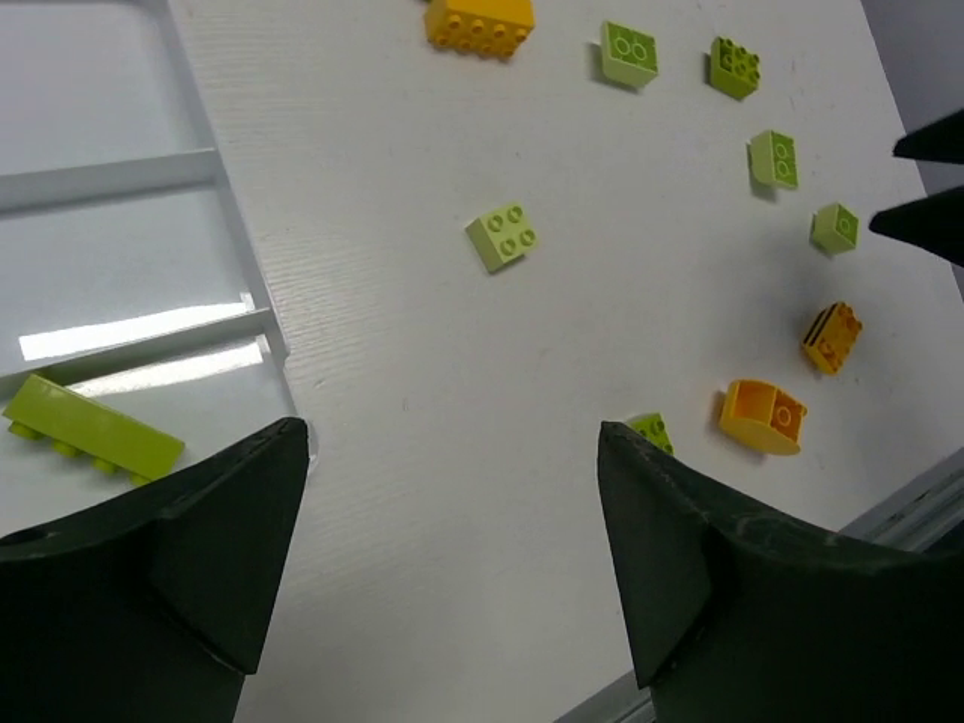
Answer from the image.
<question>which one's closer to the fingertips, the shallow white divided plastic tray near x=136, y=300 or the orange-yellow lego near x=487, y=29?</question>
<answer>shallow white divided plastic tray</answer>
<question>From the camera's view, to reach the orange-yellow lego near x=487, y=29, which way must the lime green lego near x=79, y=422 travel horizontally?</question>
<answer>right</answer>
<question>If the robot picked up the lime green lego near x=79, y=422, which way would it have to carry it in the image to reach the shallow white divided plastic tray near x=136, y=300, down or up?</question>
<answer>up</answer>
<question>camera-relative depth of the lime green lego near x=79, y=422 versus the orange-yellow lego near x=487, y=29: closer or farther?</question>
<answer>closer</answer>
